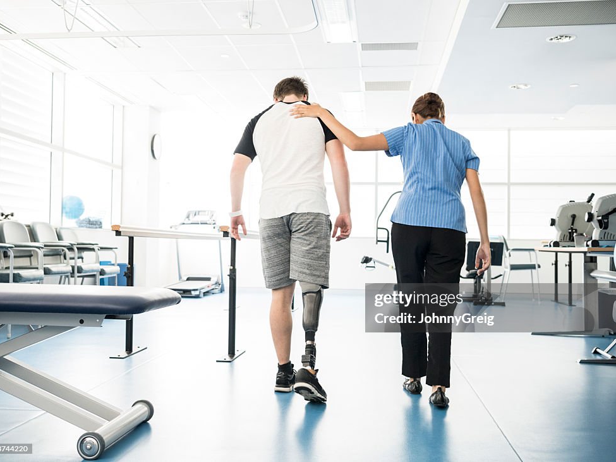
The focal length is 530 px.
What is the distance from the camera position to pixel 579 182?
850cm

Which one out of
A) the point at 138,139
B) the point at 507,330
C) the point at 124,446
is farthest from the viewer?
the point at 138,139

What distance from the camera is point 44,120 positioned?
604cm

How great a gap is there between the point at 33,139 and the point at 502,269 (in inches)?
264

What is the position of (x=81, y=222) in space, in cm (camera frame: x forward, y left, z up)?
(681, 290, 11)

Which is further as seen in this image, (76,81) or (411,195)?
(76,81)

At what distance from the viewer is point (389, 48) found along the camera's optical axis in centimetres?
528

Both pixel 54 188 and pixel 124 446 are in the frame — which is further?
pixel 54 188

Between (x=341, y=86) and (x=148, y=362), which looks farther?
(x=341, y=86)

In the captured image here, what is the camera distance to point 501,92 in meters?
6.01

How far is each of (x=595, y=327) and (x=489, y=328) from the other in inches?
31.8

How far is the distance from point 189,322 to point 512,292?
547 centimetres

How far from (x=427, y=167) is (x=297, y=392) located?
1.05 m

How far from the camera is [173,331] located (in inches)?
158

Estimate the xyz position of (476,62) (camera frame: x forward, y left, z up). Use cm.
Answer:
(507, -159, 159)

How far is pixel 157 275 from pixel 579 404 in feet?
21.2

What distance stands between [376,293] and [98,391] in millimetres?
5552

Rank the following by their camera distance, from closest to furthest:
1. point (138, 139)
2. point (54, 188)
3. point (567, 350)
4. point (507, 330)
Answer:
point (567, 350) < point (507, 330) < point (54, 188) < point (138, 139)

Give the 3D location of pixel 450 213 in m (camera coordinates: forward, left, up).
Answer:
(2.14, -0.57, 0.07)

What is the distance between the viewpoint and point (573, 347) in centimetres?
363

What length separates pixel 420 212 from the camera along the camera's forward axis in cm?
216

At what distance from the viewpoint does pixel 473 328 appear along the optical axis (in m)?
4.47

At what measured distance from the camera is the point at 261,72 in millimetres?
6049
